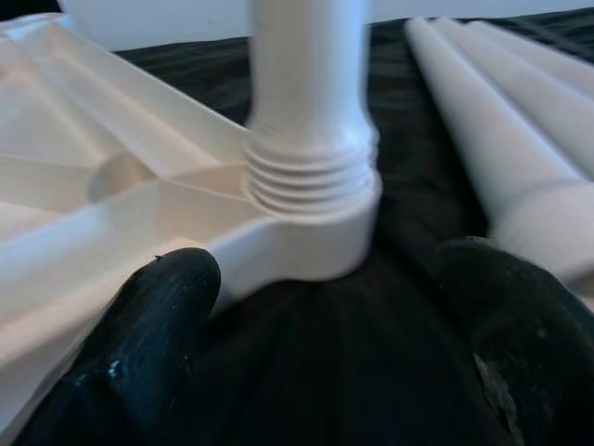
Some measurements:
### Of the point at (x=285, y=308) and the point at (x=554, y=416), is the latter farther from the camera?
no

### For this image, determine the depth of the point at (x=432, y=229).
~160 mm

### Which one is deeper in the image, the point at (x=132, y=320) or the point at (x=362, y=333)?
the point at (x=362, y=333)

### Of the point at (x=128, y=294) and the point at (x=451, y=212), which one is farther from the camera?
the point at (x=451, y=212)

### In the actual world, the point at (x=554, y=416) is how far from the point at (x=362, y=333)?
~68 mm

